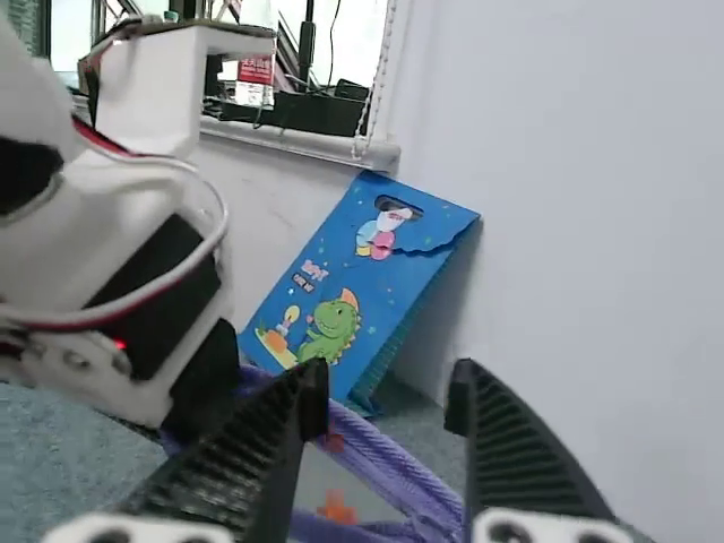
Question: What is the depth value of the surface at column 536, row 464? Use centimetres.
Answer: 8.8 centimetres

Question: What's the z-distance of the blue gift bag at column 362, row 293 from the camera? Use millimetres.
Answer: 545 millimetres

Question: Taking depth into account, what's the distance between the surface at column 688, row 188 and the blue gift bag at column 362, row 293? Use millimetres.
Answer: 308 millimetres

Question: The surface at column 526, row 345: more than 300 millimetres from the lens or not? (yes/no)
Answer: Yes

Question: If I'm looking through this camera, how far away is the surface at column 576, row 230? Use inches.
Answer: 18.1 inches

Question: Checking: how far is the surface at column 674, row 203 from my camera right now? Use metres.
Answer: 0.402 metres

